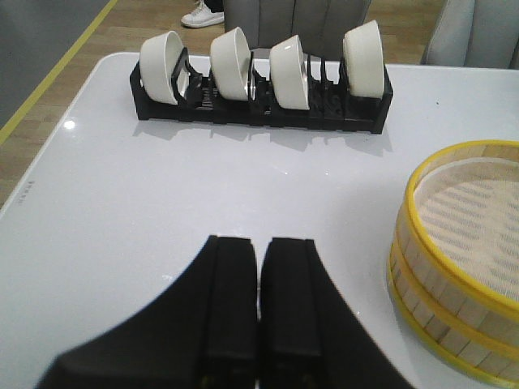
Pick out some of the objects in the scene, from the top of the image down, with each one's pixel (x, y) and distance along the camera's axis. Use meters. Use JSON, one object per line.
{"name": "gray chair", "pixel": [321, 26], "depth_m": 1.352}
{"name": "gray chair", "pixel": [472, 33], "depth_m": 0.897}
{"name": "white cup", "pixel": [362, 47], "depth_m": 0.584}
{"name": "white cup", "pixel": [229, 52], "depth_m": 0.604}
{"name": "white cup", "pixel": [160, 54], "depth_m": 0.601}
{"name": "white cup", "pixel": [288, 72], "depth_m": 0.592}
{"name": "black rack", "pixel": [332, 105], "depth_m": 0.668}
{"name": "round yellow-rimmed basket", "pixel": [453, 261], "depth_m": 0.373}

